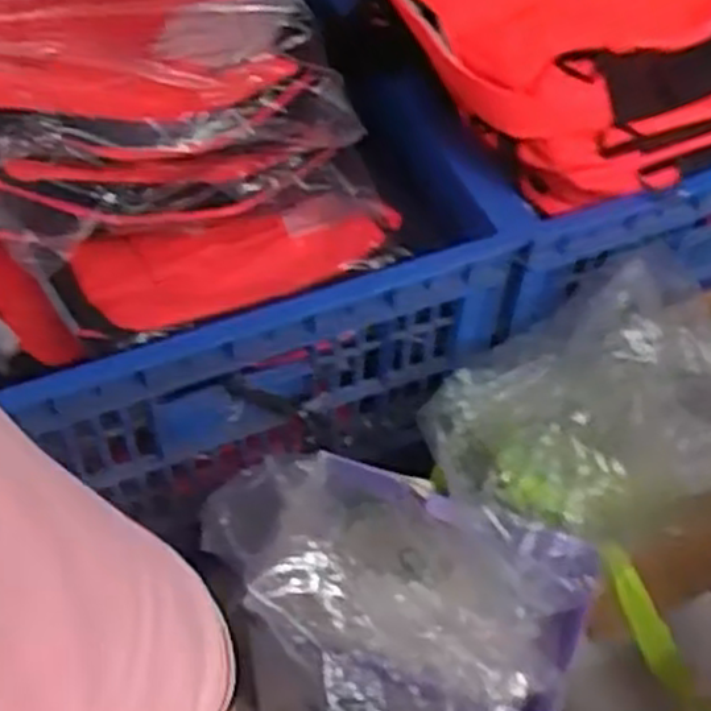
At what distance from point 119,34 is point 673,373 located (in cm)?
66.9

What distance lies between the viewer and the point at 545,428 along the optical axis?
0.946 meters

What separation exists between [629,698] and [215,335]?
0.730 m

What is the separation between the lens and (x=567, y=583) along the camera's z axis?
0.935 m

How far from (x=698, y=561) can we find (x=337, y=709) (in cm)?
51.5

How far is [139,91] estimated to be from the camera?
995mm

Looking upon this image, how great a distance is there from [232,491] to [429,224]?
36.2 centimetres

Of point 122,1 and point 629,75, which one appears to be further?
point 122,1

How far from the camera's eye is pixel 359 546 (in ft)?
3.111

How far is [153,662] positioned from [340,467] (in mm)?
679

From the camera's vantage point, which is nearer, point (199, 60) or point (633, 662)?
point (199, 60)

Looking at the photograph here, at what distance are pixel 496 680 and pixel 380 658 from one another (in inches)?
3.93

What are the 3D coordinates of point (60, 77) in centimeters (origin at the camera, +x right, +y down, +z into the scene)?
(-29.3, -27.6, 98.6)

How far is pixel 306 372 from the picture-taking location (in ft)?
3.368

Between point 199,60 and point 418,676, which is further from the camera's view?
point 199,60

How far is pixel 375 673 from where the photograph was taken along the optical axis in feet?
2.893

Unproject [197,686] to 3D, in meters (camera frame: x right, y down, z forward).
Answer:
(-0.056, 0.117, 0.359)

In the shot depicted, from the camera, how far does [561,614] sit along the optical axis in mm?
928

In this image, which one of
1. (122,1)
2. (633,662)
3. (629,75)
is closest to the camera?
(629,75)

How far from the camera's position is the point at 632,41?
3.260ft

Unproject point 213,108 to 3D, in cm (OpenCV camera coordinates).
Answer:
(-14.0, -24.2, 98.2)

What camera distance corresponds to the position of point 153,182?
0.991 metres

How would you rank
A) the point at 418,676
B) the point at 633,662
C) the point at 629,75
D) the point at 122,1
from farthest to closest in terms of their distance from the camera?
the point at 633,662, the point at 122,1, the point at 629,75, the point at 418,676
